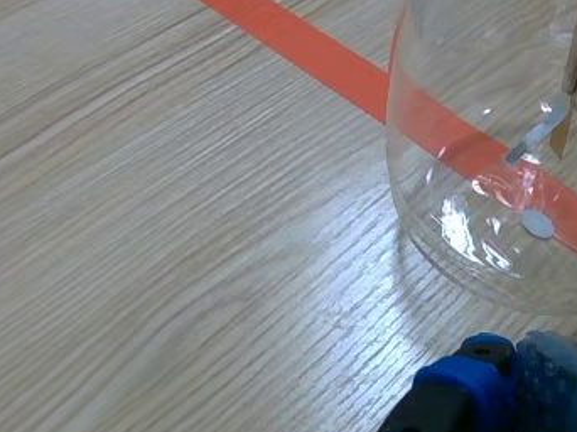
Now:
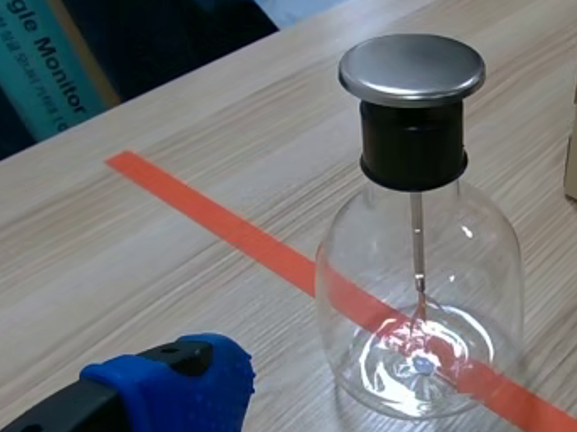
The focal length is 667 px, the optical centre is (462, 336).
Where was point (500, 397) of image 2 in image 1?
out of view
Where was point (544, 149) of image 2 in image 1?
out of view
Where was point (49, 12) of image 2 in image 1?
out of view
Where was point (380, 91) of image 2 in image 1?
out of view
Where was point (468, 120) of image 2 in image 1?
out of view
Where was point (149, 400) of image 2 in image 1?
on the gripper
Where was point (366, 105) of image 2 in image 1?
out of view
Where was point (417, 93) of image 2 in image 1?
out of view
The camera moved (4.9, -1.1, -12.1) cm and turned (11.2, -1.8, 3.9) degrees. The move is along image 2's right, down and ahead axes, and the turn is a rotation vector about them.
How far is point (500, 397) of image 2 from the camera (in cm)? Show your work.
In image 1: out of view, so can't triangulate
Depth ≈ 32.0 cm
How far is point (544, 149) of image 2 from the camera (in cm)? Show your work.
In image 1: out of view, so can't triangulate
Depth ≈ 45.8 cm
